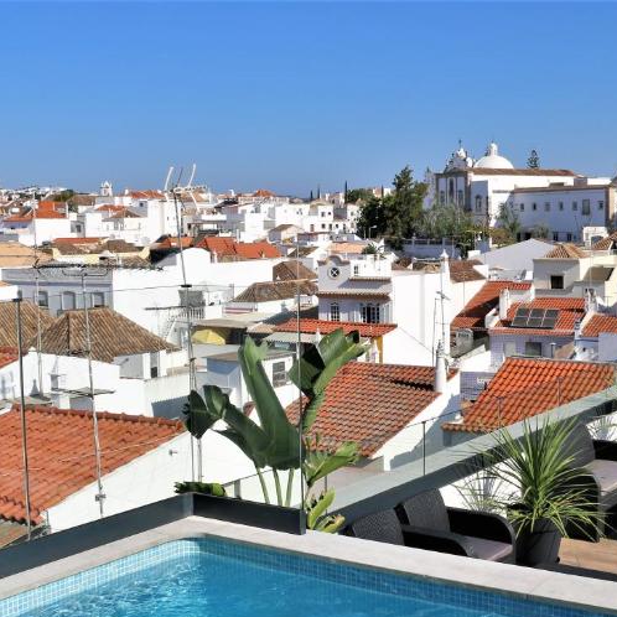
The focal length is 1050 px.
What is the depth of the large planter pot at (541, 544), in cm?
642.2
